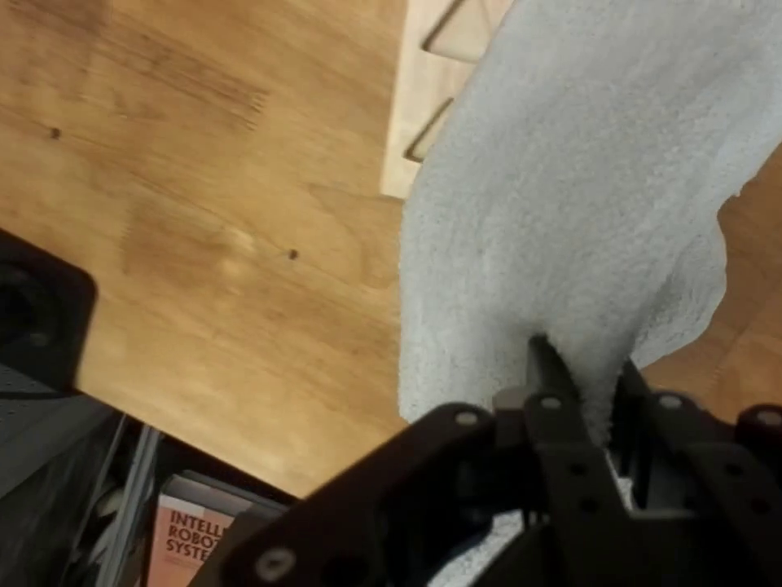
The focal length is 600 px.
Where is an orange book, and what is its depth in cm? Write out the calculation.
Location: (199, 502)
Opposite edges: (165, 483), (214, 546)
Span in pixels = sqrt((214 - 165)^2 + (546 - 483)^2) = 80 px
Real span ≈ 11.3 cm
Distance from the camera = focal length * real span / span in pixels = 600 * 11.3 / 80 = 84.8 cm
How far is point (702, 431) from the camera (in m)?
0.111
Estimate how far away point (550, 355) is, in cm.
14.7
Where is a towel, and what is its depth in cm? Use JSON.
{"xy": [626, 108], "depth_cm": 14.3}
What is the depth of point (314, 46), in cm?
28.5
